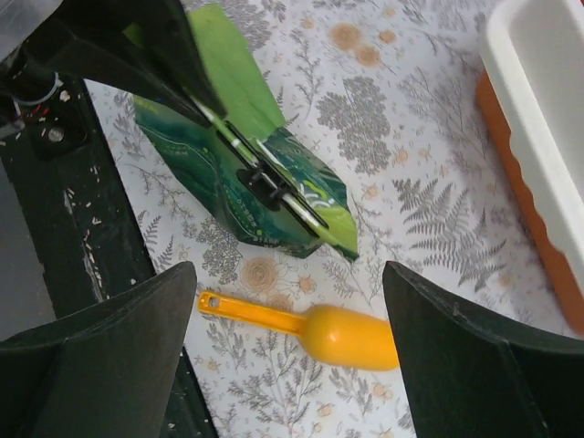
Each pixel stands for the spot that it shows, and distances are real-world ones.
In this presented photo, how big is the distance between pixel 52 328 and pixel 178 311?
1.99 inches

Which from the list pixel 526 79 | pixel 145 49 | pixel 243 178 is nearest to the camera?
pixel 145 49

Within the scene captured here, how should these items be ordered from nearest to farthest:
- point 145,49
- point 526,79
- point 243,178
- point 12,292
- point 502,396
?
1. point 502,396
2. point 145,49
3. point 243,178
4. point 526,79
5. point 12,292

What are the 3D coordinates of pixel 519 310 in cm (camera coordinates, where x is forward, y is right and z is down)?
(39.3, 25.2, 9.7)

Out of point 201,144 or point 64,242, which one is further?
point 64,242

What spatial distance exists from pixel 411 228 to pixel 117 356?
1.239 feet

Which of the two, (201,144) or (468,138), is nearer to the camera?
(201,144)

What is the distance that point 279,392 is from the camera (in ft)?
1.264

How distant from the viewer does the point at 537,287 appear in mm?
397

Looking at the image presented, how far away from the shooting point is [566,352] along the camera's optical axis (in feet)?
0.166

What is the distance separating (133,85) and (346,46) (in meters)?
0.346

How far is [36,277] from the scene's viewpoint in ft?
1.375

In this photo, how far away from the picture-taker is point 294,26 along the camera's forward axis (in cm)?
47.2

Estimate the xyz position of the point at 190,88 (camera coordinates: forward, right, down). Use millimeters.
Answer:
(231, -66, -87)

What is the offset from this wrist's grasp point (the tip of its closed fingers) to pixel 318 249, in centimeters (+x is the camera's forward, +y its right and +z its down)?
(26.4, 3.2, 1.1)

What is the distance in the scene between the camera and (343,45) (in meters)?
0.464

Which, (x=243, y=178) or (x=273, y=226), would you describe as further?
(x=273, y=226)

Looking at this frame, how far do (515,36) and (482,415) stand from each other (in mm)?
373

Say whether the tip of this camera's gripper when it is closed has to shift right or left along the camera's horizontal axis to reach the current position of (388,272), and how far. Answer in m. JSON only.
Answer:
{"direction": "right", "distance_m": 0.039}

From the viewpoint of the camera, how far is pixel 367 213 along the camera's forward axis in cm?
42.0

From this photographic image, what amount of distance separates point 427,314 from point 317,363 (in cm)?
31.6

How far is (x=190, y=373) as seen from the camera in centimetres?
39.6

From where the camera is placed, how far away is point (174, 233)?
423mm

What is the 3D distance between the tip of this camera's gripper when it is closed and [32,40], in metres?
0.145

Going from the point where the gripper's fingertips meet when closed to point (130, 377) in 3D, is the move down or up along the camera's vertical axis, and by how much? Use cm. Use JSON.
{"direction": "down", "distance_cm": 2.0}

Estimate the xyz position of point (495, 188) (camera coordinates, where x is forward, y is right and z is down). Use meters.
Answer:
(0.421, 0.240, -0.041)

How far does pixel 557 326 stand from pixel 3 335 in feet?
2.045
